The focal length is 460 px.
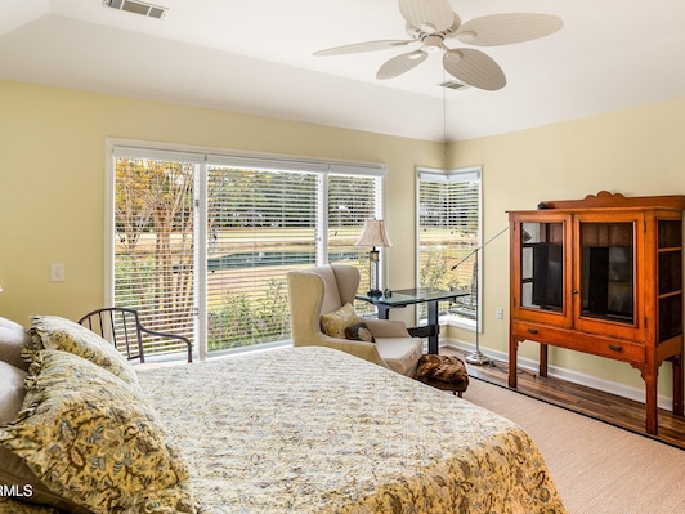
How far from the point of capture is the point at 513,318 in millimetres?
4154

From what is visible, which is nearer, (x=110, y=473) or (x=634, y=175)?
(x=110, y=473)

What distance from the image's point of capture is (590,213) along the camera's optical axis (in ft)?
11.6

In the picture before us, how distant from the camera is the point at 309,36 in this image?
10.2 feet

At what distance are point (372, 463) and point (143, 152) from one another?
305cm

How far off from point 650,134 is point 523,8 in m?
1.83

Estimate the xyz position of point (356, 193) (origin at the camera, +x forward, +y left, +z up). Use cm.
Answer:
(484, -14, 66)

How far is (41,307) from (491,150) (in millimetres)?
4357

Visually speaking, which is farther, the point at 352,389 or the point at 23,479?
the point at 352,389

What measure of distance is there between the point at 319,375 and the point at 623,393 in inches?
119

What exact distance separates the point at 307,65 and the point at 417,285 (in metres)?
2.74

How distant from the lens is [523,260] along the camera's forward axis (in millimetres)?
4067

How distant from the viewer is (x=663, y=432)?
3.22m

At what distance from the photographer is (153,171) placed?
3.64 m

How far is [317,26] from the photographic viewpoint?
2.95m

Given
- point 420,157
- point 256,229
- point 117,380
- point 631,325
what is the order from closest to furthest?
point 117,380, point 631,325, point 256,229, point 420,157

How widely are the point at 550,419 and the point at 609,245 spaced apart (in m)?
1.40

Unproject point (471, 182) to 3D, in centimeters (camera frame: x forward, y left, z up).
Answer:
(527, -149, 86)

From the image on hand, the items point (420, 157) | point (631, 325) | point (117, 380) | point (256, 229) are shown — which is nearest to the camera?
point (117, 380)

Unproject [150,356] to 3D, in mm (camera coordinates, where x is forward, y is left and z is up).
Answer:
(3653, 1516, -781)

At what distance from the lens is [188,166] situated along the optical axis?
3800 millimetres

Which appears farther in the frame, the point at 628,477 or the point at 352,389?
the point at 628,477

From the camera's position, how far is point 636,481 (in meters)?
2.59
